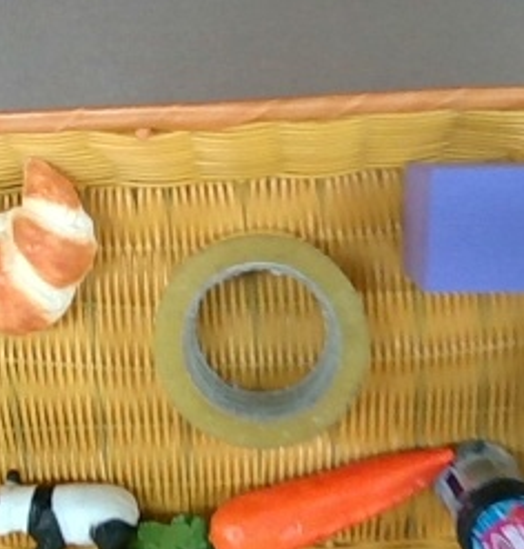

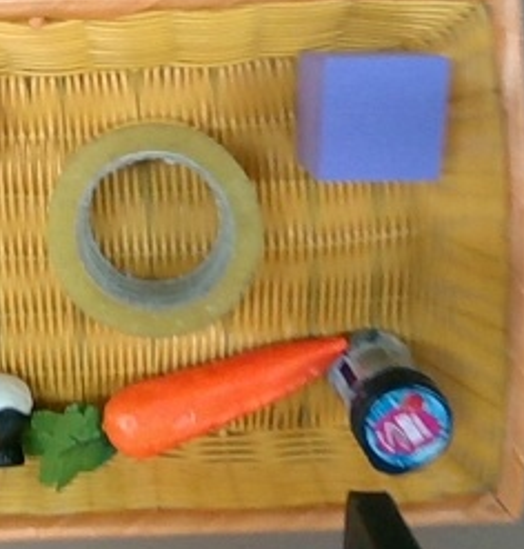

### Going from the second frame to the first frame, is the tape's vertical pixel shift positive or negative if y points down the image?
Positive.

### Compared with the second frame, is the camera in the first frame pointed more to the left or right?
Left.

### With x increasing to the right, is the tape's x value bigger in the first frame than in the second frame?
Yes.

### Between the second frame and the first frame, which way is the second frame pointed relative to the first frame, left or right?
Right.

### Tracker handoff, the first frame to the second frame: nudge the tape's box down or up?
Up.

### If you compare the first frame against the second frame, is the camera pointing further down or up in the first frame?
Up.

